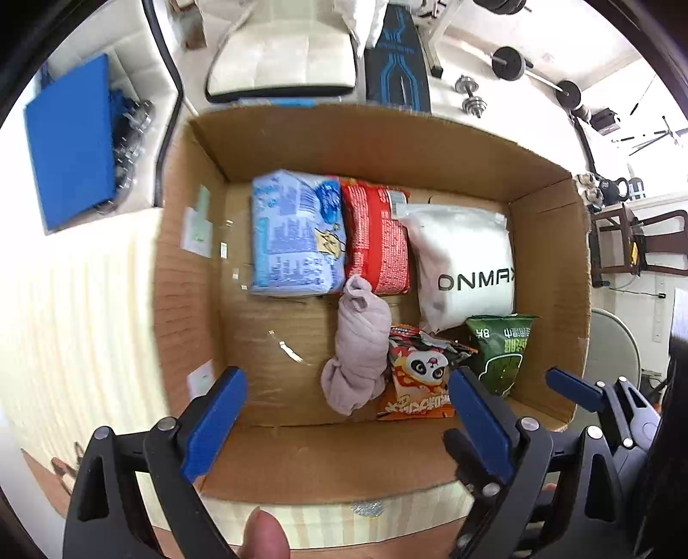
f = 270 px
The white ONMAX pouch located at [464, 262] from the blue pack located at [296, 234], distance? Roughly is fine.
About 15 centimetres apart.
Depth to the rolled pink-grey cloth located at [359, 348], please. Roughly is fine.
The camera is 24 centimetres from the rolled pink-grey cloth located at [359, 348].
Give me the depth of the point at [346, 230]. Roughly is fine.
24 centimetres from the camera.
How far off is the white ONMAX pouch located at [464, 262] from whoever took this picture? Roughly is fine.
About 23 centimetres from the camera.
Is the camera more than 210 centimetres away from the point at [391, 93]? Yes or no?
no
